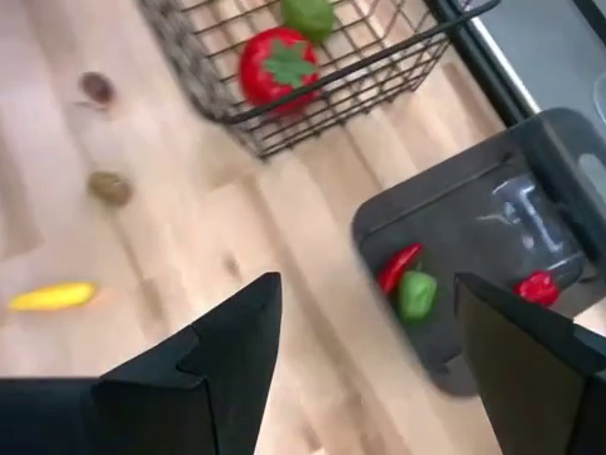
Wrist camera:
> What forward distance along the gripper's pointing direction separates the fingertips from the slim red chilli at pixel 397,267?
19.6 centimeters.
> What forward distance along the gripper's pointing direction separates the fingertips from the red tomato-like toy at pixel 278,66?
23.9 centimeters.
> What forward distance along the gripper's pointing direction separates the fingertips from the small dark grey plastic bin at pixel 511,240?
23.2 centimeters.
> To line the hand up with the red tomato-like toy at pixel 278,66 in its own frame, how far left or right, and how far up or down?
5.7 centimeters left, 5.8 centimeters up.
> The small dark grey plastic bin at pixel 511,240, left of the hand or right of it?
Right.
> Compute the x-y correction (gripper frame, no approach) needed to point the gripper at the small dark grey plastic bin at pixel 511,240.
13.8 centimeters right, 8.2 centimeters down.
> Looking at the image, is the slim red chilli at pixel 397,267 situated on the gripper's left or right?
Right.
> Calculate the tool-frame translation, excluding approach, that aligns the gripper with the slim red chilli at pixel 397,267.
3.4 centimeters right, 8.9 centimeters down.
